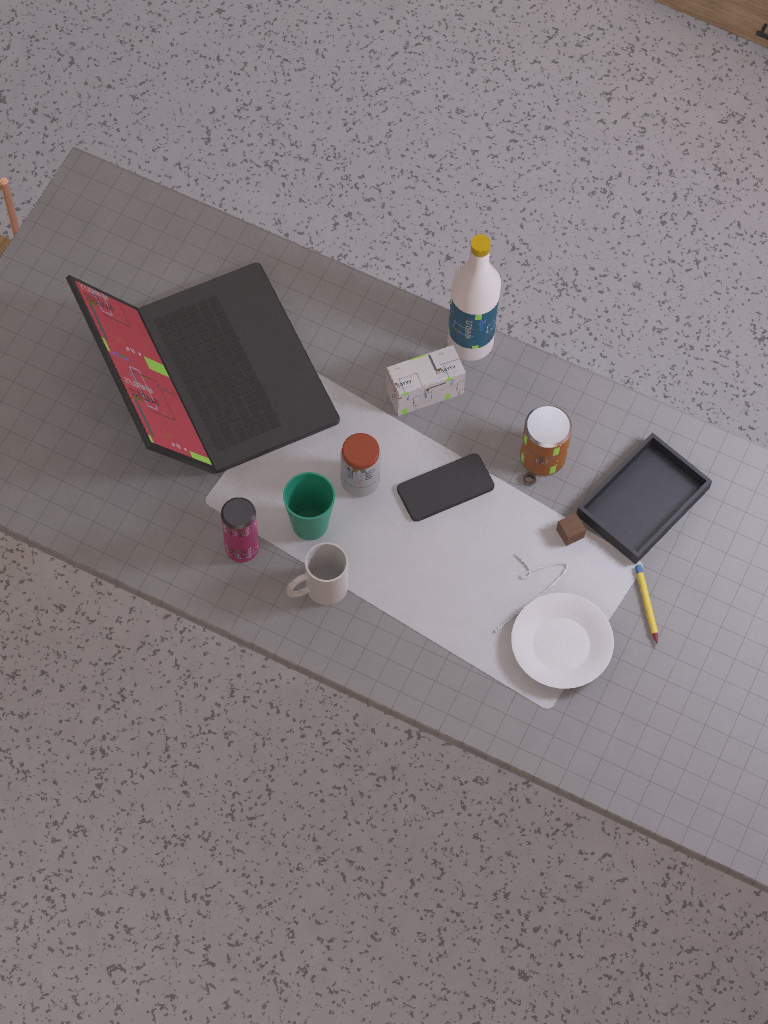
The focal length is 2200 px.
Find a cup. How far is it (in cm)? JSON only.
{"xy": [309, 504], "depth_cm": 344.3}
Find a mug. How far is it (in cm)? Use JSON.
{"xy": [323, 574], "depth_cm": 340.7}
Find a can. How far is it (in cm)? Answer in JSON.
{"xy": [240, 529], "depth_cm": 330.2}
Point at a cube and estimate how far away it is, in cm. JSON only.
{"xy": [571, 529], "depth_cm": 341.5}
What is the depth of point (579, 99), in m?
4.884
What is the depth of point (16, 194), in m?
4.756
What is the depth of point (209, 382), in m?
3.535
